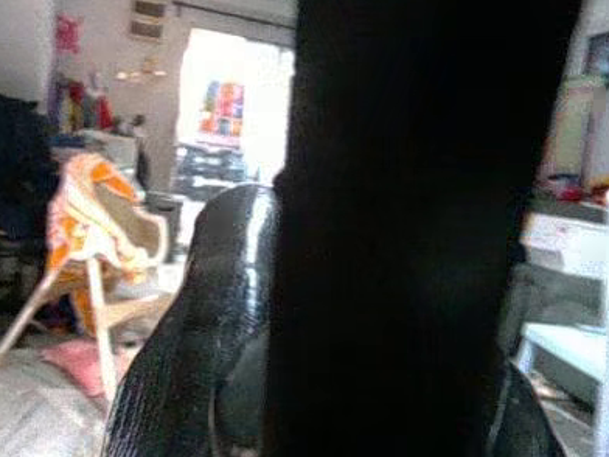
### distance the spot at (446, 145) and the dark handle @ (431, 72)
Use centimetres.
0.6 centimetres

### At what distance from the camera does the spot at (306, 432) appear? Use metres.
0.062 metres

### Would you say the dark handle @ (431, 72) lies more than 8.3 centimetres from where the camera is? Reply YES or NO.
NO

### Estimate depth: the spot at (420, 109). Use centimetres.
5.5 centimetres

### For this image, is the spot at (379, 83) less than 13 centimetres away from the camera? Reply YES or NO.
YES

